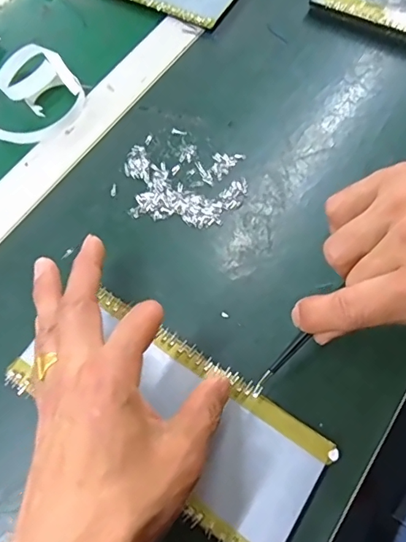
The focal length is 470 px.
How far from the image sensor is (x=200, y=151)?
0.381m

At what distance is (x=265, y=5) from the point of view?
0.439 m

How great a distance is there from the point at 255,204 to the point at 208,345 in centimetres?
11.7

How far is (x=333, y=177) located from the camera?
366mm

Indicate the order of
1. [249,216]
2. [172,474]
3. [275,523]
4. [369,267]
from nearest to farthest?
1. [172,474]
2. [369,267]
3. [275,523]
4. [249,216]

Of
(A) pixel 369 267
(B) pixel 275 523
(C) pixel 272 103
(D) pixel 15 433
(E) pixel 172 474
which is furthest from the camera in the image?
(C) pixel 272 103

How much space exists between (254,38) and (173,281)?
249 mm

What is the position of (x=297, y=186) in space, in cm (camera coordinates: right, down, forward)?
(7.4, -6.6, 36.4)

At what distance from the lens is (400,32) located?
1.312 ft

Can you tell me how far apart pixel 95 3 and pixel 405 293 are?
0.409 metres

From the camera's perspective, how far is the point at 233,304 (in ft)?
1.083

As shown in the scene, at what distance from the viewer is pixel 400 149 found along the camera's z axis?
0.373m

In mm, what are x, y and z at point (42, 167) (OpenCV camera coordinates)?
(-130, -84, 379)

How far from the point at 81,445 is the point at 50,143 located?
0.266 meters

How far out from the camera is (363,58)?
41.1 cm

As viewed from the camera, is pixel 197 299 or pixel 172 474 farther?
pixel 197 299

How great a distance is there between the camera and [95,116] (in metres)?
0.396

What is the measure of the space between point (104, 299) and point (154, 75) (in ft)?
0.708

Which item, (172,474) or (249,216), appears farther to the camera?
(249,216)

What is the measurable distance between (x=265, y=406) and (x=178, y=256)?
0.399 feet

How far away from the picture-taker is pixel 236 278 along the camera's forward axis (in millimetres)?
337

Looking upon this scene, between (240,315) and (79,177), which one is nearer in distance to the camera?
(240,315)

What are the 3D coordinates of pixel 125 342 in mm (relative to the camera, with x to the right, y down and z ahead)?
(-38, 35, 232)
